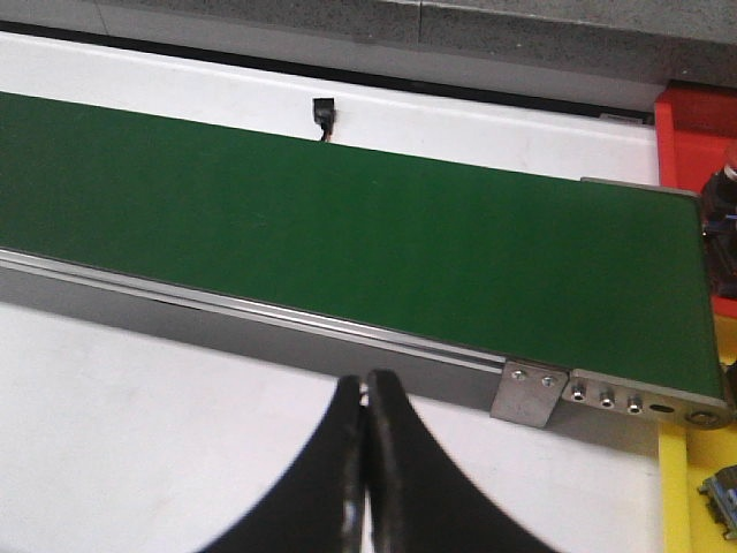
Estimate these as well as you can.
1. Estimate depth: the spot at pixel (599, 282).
~34 cm
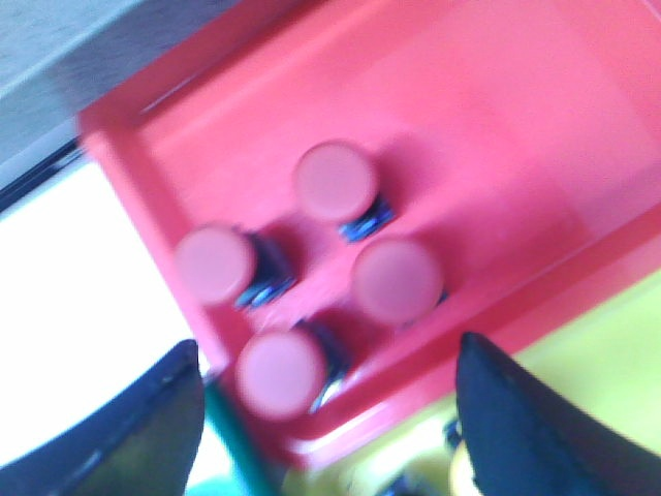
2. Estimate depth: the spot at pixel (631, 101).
~27 cm
